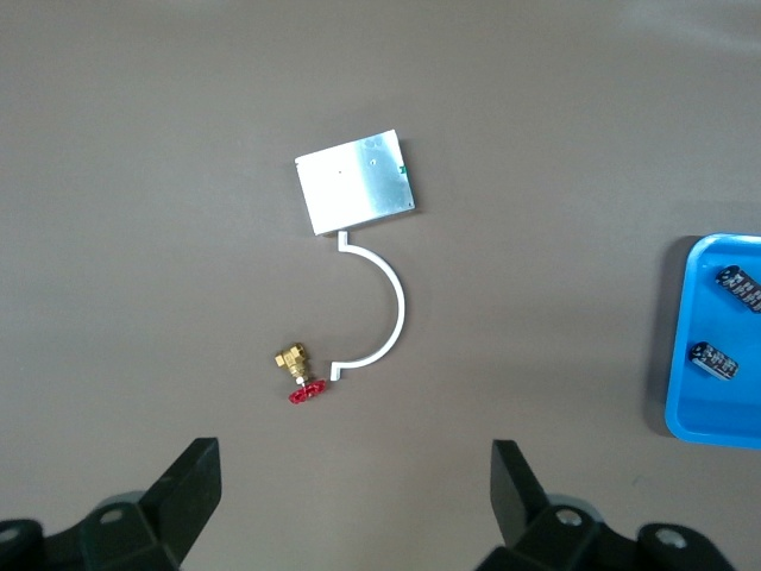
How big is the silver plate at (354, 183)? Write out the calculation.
Actual size ≈ 13.2 cm
Edge pixels: (304, 197), (406, 168)
Size in the image = √((406 − 304)² + (197 − 168)²) = 106 px
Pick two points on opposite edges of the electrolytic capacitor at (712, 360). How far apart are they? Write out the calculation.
Actual size ≈ 5.9 cm
Edge pixels: (693, 348), (734, 374)
Size in the image = √((734 − 693)² + (374 − 348)²) = 49 px
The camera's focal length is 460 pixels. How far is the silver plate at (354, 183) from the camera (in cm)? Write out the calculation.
Depth = focal length × actual size / size in the image = 460 × 13.2 / 106 = 57.3 cm
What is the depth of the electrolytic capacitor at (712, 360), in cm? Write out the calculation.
Depth = focal length × actual size / size in the image = 460 × 5.9 / 49 = 55.4 cm
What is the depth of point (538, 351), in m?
0.610
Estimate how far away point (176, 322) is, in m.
0.644
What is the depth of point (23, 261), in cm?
65.2
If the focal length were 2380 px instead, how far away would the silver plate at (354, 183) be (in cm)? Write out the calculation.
Depth = focal length × actual size / size in the image = 2380 × 13.2 / 106 = 296.4 cm
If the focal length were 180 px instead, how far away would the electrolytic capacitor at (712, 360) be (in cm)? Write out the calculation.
Depth = focal length × actual size / size in the image = 180 × 5.9 / 49 = 21.7 cm
